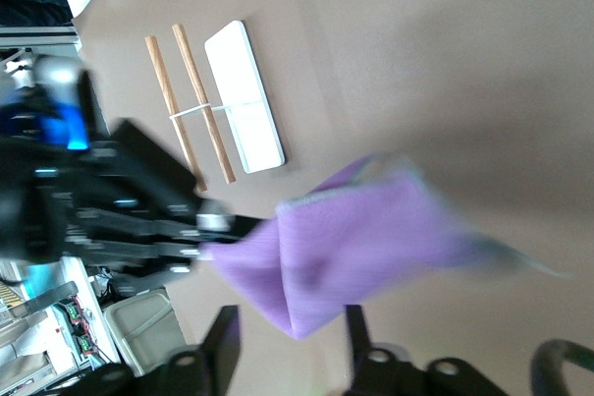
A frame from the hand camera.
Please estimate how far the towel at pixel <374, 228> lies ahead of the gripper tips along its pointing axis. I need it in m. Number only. 0.066
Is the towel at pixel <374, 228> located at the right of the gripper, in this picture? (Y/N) Y
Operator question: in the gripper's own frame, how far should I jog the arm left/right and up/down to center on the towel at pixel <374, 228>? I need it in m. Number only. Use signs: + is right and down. 0.046, -0.025
